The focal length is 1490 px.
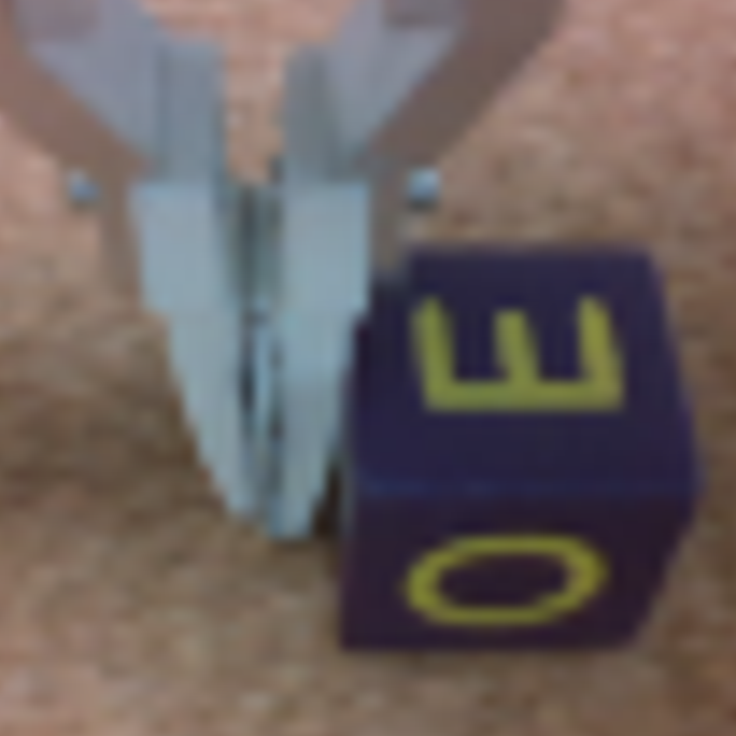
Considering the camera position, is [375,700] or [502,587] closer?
[375,700]

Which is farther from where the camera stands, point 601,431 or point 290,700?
point 601,431

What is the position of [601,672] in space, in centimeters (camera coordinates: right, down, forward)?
(2.7, 3.5, 17.2)

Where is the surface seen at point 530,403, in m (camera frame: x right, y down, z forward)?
(0.024, 0.005, 0.219)

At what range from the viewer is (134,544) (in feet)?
0.591

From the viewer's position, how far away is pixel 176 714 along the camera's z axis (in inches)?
6.55

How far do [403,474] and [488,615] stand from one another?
2.9 cm

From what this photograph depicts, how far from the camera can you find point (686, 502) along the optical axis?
216 mm

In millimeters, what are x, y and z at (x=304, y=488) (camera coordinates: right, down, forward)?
(-10, 19, 232)

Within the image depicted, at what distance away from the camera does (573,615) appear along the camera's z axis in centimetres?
21.4

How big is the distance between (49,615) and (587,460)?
8.2cm

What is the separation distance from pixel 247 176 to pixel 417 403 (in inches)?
1.65

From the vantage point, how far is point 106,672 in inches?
6.67

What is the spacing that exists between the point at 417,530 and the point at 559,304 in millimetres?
41

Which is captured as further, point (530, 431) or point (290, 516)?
point (290, 516)

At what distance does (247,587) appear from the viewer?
0.177m

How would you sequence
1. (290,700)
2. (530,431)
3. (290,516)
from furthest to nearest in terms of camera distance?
(290,516), (530,431), (290,700)

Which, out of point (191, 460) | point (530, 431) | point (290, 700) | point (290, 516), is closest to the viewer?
point (290, 700)

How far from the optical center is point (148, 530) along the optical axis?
0.596 feet

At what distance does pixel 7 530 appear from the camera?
18.1cm

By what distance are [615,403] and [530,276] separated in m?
0.025

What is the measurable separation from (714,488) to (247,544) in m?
0.059

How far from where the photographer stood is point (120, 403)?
0.194 metres
